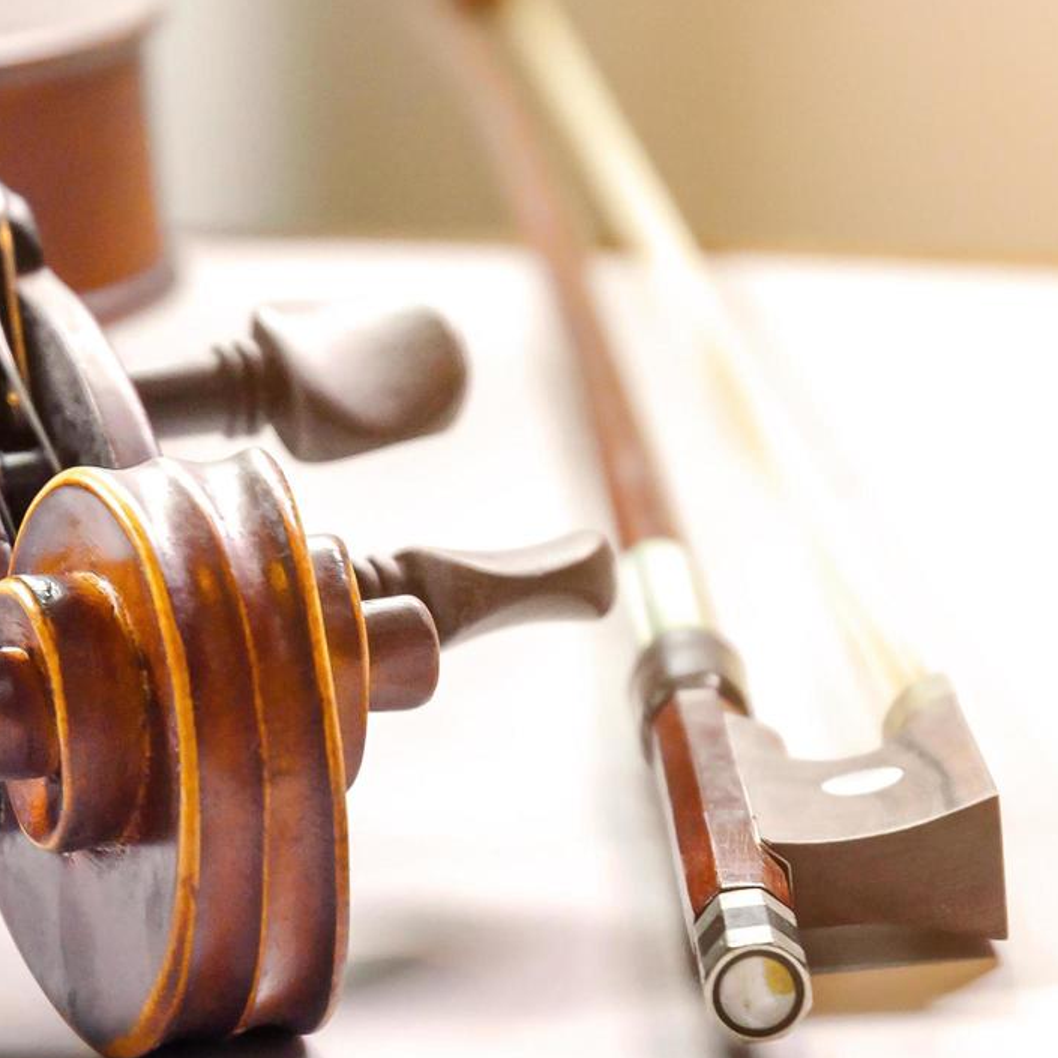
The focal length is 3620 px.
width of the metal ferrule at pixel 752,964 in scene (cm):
0.9
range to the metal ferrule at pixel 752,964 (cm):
29.7
